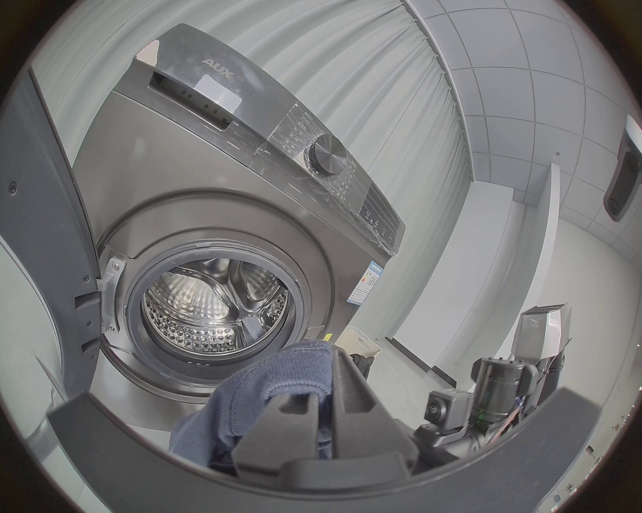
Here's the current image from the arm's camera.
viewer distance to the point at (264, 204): 226 millimetres
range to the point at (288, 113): 185 millimetres
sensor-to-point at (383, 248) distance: 387 millimetres
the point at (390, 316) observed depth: 1863 millimetres
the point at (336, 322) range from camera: 403 millimetres
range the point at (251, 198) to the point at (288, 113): 124 millimetres
